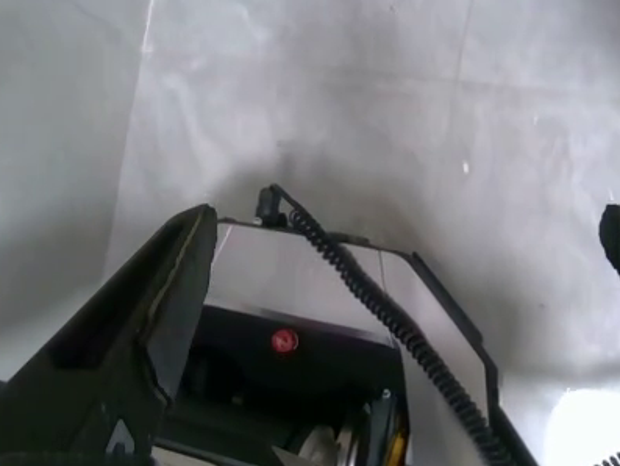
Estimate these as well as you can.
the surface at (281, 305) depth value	568 millimetres
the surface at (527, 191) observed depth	715 millimetres
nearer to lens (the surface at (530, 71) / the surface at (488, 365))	The surface at (488, 365)
